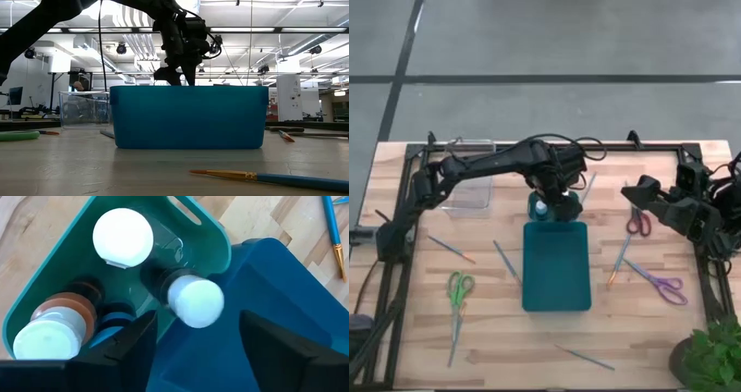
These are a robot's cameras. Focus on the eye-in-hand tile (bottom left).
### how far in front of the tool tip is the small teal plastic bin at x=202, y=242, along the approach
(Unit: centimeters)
8.4 cm ahead.

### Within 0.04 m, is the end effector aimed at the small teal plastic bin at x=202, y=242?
Yep.

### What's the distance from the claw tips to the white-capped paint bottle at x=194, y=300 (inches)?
I'd put it at 0.5 in.

